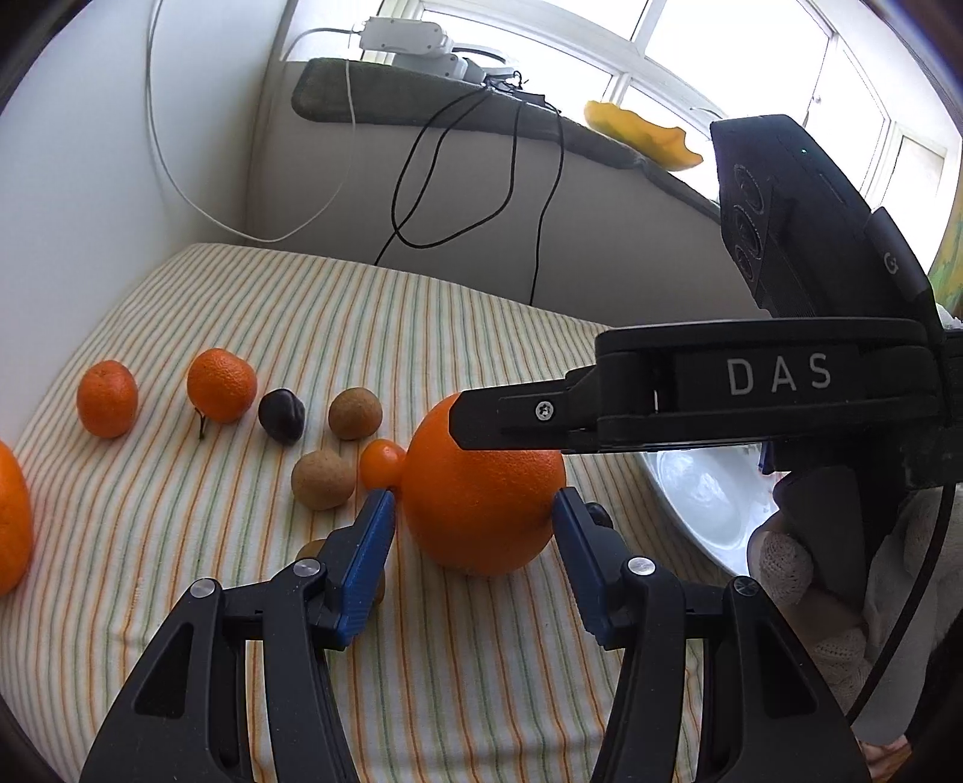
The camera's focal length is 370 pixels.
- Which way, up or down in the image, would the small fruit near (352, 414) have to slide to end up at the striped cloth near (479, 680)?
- Down.
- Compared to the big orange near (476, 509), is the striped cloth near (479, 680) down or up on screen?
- Down.
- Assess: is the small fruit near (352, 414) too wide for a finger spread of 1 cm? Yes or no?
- Yes.
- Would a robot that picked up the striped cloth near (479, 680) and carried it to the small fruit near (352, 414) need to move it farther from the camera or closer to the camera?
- Farther.
